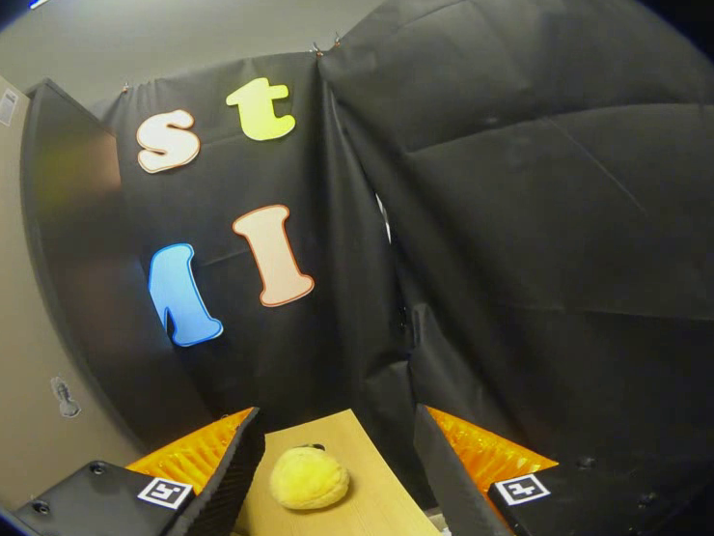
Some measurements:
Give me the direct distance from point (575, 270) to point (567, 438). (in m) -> 0.383 meters.
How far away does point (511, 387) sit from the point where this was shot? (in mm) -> 538 millimeters.
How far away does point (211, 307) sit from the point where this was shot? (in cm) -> 73.8 centimeters.
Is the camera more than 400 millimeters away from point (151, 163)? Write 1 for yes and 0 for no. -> 1
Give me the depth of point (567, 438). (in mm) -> 407 millimeters.
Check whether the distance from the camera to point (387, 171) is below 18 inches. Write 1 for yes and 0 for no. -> 0
